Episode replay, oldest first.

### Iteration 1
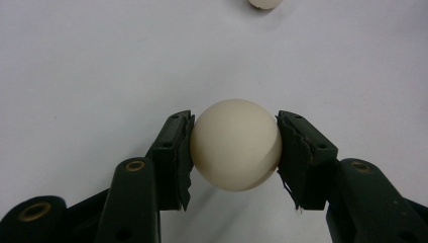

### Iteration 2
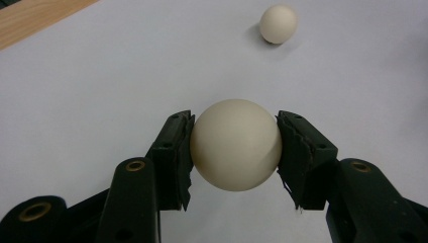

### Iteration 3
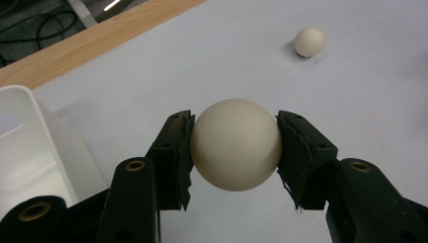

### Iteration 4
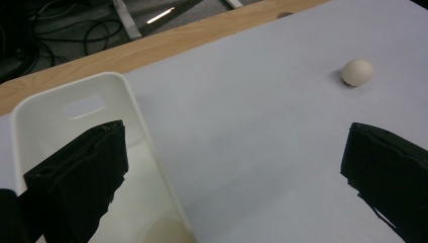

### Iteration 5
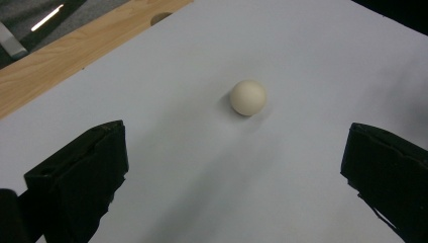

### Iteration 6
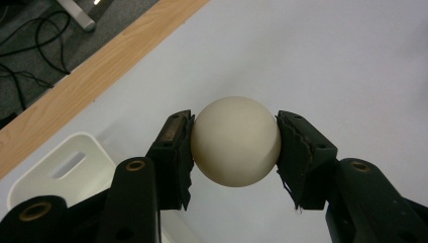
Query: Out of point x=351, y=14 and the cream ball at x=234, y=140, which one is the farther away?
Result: Point x=351, y=14.
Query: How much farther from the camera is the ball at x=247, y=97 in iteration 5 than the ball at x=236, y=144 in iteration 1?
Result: 15.7 centimetres.
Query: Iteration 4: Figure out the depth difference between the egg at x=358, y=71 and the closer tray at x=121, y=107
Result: 6.4 centimetres.
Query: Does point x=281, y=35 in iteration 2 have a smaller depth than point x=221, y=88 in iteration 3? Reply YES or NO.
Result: YES.
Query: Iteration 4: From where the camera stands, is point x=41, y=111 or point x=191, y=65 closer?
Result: Point x=41, y=111.
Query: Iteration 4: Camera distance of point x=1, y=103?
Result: 33.5 centimetres.
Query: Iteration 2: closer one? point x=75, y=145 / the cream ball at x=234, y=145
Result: The cream ball at x=234, y=145.
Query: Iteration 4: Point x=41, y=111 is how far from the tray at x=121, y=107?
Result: 7.2 centimetres.
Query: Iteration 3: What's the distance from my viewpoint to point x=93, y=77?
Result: 30.4 centimetres.
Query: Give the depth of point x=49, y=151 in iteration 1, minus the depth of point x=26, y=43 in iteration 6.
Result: -112.8 centimetres.
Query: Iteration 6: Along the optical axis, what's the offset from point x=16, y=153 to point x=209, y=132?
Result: -26.1 centimetres.
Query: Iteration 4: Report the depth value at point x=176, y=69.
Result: 35.1 centimetres.
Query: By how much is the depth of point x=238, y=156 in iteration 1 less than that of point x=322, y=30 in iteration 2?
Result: 19.3 centimetres.
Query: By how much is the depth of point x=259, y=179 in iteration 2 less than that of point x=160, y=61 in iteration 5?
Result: 20.9 centimetres.
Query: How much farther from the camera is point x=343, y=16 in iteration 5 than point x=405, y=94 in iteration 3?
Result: 7.6 centimetres.
